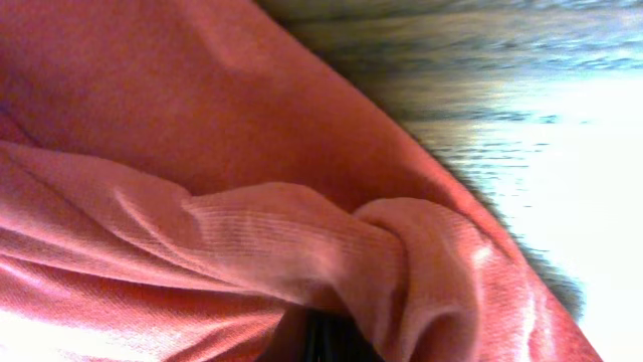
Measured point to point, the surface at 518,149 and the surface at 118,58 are 4 inches apart.
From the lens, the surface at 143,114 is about 3 inches away.
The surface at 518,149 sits 3 inches from the camera.
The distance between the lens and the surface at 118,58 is 3 inches.
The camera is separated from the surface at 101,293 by 4 inches.
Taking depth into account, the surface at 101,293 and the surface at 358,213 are 3 inches apart.
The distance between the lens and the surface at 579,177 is 3 inches.
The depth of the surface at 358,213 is 3 inches.
